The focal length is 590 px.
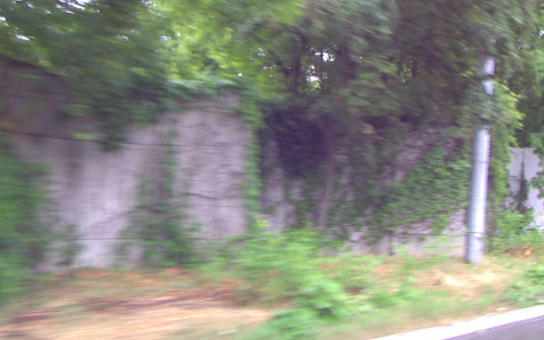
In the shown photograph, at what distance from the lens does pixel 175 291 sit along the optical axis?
7.65m

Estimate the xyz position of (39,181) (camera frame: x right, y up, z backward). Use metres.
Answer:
(-3.13, -0.14, -7.66)

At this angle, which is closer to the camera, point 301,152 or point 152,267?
point 152,267

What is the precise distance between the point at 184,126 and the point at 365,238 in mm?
5526

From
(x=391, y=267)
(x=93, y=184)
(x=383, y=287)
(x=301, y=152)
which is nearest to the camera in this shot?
(x=383, y=287)

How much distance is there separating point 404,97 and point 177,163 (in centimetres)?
488

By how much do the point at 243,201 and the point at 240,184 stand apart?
286mm

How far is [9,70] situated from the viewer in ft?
25.9

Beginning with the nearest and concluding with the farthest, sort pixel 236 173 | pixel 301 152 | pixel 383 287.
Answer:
pixel 383 287 → pixel 236 173 → pixel 301 152

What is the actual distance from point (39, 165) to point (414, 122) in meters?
8.51

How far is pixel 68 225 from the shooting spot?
28.7 ft

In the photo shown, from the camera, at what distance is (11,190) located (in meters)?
6.80

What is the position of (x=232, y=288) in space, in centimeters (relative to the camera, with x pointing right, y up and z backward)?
(-52, -148, -754)

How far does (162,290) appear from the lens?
7528mm

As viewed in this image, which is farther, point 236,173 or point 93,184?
point 236,173

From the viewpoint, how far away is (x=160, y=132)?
966cm

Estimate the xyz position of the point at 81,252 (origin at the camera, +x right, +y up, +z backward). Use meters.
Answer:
(-2.99, -1.24, -8.96)

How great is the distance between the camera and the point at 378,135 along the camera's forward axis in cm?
1332

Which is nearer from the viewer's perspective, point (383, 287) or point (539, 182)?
point (383, 287)

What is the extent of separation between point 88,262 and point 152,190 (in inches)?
60.2

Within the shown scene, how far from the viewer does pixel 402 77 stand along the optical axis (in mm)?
12385

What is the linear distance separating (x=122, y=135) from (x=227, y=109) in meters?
1.84

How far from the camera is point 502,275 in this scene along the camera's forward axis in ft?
34.3
